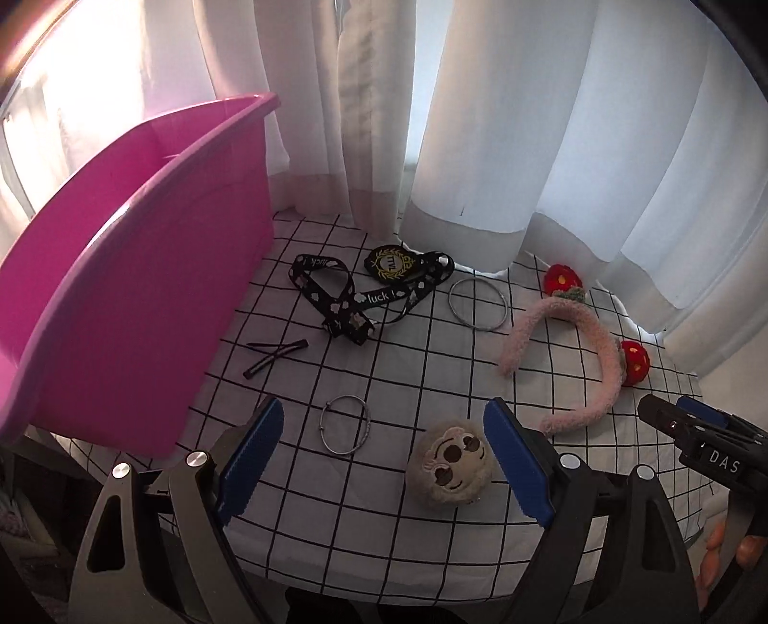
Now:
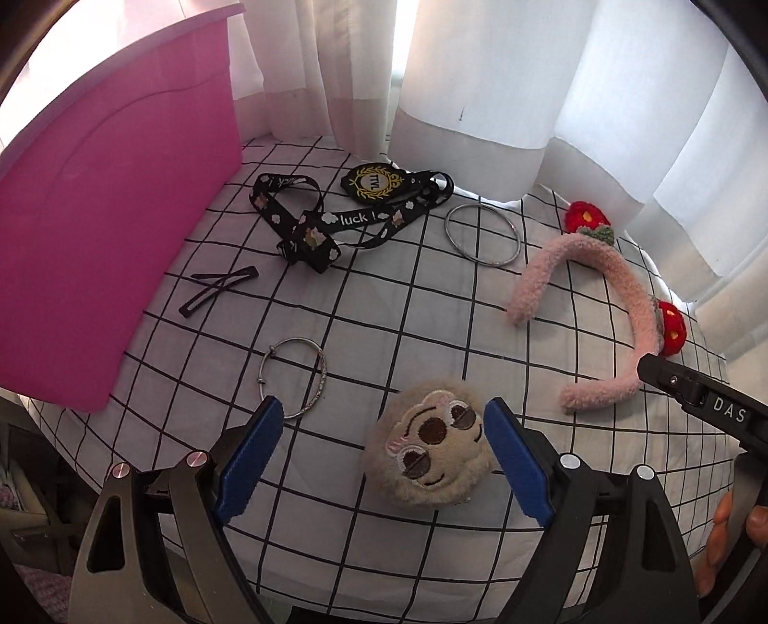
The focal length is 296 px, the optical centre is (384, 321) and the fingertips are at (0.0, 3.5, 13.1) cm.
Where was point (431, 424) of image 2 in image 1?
[450, 449]
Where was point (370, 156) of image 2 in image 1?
[385, 237]
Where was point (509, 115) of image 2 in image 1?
[499, 209]
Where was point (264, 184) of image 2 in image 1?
[300, 263]
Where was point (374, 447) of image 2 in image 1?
[414, 467]
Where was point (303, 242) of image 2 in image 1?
[348, 323]
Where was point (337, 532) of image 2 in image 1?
[385, 534]
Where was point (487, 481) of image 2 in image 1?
[490, 487]
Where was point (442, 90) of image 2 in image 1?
[447, 193]
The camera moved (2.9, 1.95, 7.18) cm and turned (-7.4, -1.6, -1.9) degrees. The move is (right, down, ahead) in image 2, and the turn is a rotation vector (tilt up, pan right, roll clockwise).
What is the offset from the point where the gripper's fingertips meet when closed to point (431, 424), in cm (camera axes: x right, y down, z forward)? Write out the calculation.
Same point in image 1: (450, 449)
Lens distortion: too large to triangulate
Depth ≈ 13.5 cm
Right of the camera ≈ 2.2 cm
Down from the camera ≈ 5.0 cm
Offset = (right, down, depth) - fingertips = (2.2, 5.0, 13.5) - (0.0, 3.5, 13.1) = (2.2, 1.5, 0.4) cm
Between the fingers? maybe
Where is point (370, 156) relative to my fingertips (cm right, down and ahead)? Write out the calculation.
Same point in image 1: (385, 237)
Lens distortion: too large to triangulate
Depth ≈ 27.0 cm
Right of the camera ≈ -1.5 cm
Down from the camera ≈ -17.0 cm
Offset = (right, down, depth) - fingertips = (-1.5, -17.0, 27.0) - (0.0, 3.5, 13.1) = (-1.5, -20.5, 13.9) cm
Between the fingers? no
